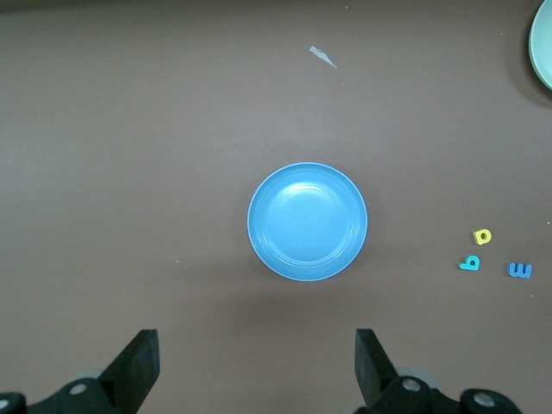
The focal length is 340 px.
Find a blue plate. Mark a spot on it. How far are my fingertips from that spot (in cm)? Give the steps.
Where the fingertips would meet: pixel (257, 337), depth ≈ 16.4 cm
Blue plate: pixel (307, 216), depth ≈ 57.0 cm
Ahead = object depth − fingertip depth = 57.0 − 16.4 = 40.6 cm
Right of the fingertips ≈ 5.9 cm
Down from the fingertips ≈ -5.3 cm
Distance = √(ahead² + right² + down²) = √(40.6² + 5.9² + (-5.3)²) = 41.4 cm
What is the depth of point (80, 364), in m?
0.609
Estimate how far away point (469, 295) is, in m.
0.575
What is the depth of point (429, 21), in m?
0.543
